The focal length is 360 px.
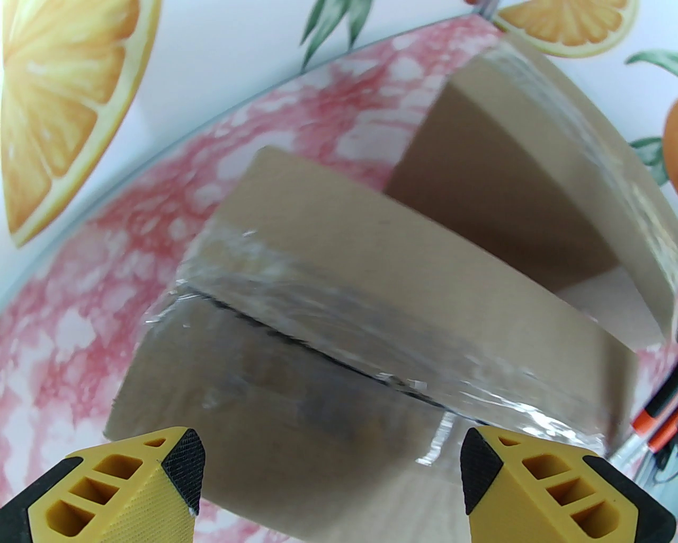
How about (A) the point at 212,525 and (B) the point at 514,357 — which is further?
(A) the point at 212,525

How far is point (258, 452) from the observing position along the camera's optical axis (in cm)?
10.4

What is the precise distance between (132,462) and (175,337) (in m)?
0.048

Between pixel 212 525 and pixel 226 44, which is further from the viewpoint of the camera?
pixel 226 44

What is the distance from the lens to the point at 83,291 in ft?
0.863

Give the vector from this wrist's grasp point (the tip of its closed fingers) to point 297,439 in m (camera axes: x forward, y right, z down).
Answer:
(0.015, -0.006, 0.008)

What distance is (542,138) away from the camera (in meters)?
0.169

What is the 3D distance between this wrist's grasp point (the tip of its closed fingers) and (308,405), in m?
0.019

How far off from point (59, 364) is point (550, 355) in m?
0.361

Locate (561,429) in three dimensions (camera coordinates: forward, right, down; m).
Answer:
(0.118, 0.101, 0.068)

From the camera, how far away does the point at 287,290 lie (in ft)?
0.383

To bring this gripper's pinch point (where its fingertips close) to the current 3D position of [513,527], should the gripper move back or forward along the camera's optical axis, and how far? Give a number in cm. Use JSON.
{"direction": "back", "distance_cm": 3.7}

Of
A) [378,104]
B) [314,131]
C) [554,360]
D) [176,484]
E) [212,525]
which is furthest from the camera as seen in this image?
[378,104]

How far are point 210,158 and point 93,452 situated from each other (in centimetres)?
30.1

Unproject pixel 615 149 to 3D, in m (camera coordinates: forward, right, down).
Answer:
(0.185, 0.214, -0.093)

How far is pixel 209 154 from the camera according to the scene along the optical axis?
0.317 meters

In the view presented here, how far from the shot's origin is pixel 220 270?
0.115m

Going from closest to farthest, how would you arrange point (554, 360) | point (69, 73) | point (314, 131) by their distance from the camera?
point (554, 360) < point (69, 73) < point (314, 131)

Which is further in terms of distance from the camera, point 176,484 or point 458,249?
point 458,249

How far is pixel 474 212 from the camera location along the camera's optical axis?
0.234m

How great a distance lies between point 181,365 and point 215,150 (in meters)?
0.267

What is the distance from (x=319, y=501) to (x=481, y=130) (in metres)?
0.198

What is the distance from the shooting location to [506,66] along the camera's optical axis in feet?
0.591

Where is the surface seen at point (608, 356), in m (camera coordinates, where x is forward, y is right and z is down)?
(0.135, 0.142, 0.042)

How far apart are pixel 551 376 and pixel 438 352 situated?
5.8 centimetres

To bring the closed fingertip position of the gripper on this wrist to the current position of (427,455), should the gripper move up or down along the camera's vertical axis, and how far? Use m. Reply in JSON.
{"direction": "down", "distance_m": 0.019}

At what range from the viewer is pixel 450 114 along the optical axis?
0.610ft
